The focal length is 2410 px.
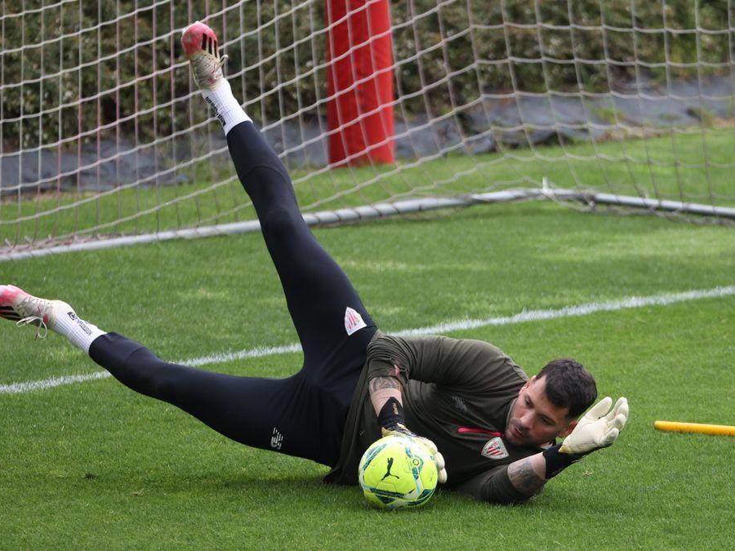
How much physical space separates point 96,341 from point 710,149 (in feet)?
58.6

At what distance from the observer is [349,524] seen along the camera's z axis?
7.81m

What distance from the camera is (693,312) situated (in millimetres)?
14418

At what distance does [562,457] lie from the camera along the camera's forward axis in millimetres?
7949

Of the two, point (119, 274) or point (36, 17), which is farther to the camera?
point (36, 17)

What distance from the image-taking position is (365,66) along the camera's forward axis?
942 inches

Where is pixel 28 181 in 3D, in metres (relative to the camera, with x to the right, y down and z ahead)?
(-3.10, -0.86, 22.04)

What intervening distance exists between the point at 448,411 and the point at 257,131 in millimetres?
2283

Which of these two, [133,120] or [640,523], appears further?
[133,120]

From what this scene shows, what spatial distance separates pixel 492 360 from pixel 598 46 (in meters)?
24.3

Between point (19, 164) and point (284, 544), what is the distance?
13.3m

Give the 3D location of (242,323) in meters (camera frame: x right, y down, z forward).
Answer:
(-0.73, 0.28, 14.14)

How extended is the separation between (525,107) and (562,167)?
5.42 m

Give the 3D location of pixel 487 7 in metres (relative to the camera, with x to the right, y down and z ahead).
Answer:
(1.56, -3.48, 31.28)

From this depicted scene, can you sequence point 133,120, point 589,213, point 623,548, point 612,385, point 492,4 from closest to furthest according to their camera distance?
point 623,548 < point 612,385 < point 589,213 < point 133,120 < point 492,4

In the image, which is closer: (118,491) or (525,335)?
(118,491)

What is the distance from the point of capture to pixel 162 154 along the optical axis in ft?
82.1

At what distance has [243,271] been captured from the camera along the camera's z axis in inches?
650

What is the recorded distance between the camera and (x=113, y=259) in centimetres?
1690

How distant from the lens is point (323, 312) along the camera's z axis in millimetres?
9132

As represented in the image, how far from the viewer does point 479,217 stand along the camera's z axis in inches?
800

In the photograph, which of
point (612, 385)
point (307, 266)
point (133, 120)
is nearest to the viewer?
point (307, 266)

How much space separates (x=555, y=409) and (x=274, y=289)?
25.5 feet
